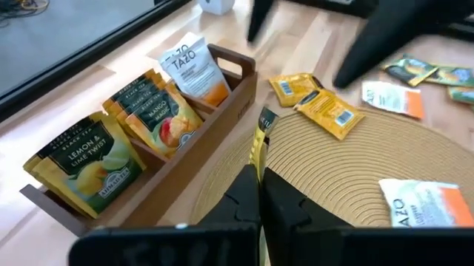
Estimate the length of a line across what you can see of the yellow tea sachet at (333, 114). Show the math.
True size ≈ 7.4 cm
Endpoints: (306, 96), (352, 127)
Size in the image = √((352 - 306)² + (127 - 96)²) = 55 px
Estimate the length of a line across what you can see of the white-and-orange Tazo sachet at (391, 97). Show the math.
True size ≈ 8.4 cm
Endpoints: (362, 91), (422, 105)
Size in the image = √((422 - 362)² + (105 - 91)²) = 62 px
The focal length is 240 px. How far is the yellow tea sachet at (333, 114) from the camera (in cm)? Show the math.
Depth = focal length · true size / size in the image = 240 · 7.4 / 55 = 32.3 cm
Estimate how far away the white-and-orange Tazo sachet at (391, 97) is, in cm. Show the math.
Depth = focal length · true size / size in the image = 240 · 8.4 / 62 = 32.5 cm
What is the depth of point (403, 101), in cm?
33.9
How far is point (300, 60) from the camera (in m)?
0.405
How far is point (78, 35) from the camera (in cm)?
206.5
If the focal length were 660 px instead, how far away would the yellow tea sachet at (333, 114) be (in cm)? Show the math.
Depth = focal length · true size / size in the image = 660 · 7.4 / 55 = 88.8 cm
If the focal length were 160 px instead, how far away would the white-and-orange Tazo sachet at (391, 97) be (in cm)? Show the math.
Depth = focal length · true size / size in the image = 160 · 8.4 / 62 = 21.7 cm
